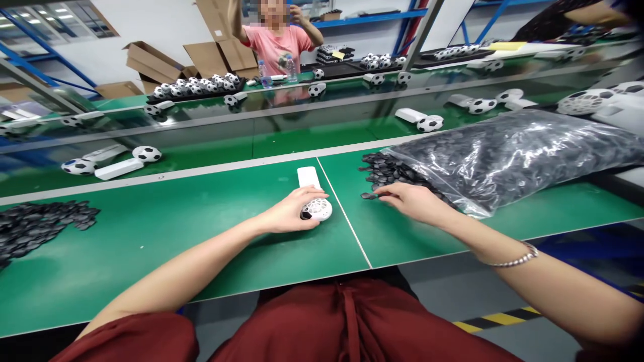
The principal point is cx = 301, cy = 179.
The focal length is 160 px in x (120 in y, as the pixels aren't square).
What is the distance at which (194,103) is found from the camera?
0.965m

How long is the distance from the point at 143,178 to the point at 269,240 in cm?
44.7

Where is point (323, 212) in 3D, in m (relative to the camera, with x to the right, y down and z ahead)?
(0.040, 0.079, 0.280)

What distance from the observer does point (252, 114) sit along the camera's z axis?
137.5 centimetres

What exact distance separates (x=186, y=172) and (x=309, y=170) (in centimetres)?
34.8

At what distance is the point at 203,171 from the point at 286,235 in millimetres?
328

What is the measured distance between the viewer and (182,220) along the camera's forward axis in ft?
1.218

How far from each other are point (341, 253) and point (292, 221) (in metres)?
0.130

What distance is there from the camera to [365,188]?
363 mm

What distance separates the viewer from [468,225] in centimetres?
20.8

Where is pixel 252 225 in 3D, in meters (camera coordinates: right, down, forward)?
(-0.072, 0.093, 0.235)

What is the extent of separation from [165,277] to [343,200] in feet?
1.059

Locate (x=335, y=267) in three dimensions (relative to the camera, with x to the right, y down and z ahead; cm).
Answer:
(6.0, 20.3, 26.8)

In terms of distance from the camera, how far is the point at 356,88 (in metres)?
0.962

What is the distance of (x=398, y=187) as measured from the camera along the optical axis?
0.899ft

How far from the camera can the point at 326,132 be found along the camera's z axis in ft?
4.445

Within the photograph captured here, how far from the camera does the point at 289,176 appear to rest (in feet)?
1.353

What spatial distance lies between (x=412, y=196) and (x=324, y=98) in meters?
1.114
